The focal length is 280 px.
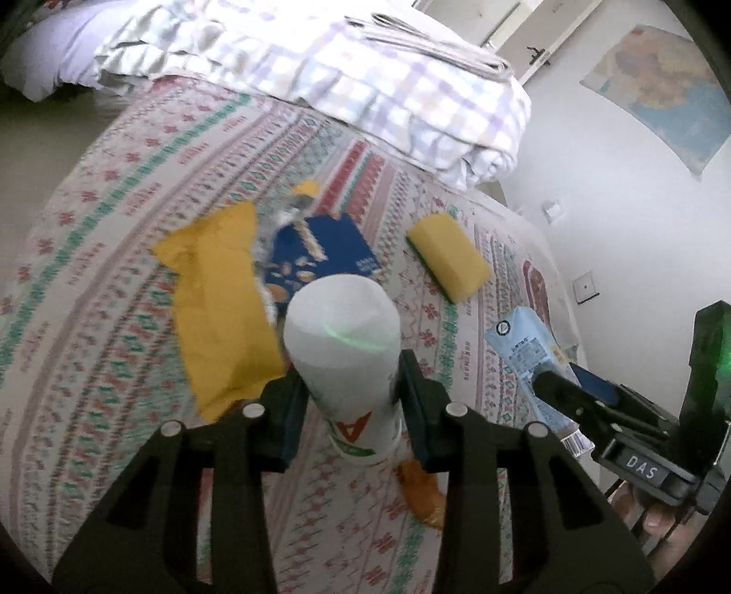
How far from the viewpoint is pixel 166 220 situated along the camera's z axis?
0.17 m

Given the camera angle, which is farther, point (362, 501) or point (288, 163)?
point (288, 163)

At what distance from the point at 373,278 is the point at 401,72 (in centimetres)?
23.9

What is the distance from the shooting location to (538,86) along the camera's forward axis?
3.893ft

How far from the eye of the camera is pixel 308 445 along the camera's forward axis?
0.15 m

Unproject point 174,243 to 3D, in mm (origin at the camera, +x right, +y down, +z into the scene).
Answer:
(-112, -28, 148)

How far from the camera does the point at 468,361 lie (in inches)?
9.45

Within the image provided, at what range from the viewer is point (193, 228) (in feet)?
0.51

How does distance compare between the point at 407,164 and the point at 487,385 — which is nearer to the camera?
the point at 487,385

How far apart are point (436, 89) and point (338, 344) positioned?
0.32 meters

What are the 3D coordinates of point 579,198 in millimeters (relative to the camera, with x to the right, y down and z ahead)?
(884, -353, 801)

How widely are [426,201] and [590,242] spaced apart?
826 millimetres

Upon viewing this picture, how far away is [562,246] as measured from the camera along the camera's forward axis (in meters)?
0.83

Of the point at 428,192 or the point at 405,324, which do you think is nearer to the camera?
the point at 405,324

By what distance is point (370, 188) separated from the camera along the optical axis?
0.29 metres

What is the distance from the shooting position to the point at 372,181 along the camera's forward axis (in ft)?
0.99

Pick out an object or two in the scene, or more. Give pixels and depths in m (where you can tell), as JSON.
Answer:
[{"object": "yellow sponge", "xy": [448, 256], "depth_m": 0.250}, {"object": "orange wrapper", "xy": [423, 494], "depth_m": 0.148}, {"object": "white plastic bottle", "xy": [345, 347], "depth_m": 0.078}, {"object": "torn blue snack box", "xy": [315, 256], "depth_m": 0.186}, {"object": "yellow cloth", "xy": [215, 302], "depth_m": 0.141}, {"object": "patterned bedspread", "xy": [114, 192]}]

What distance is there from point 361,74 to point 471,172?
188 mm
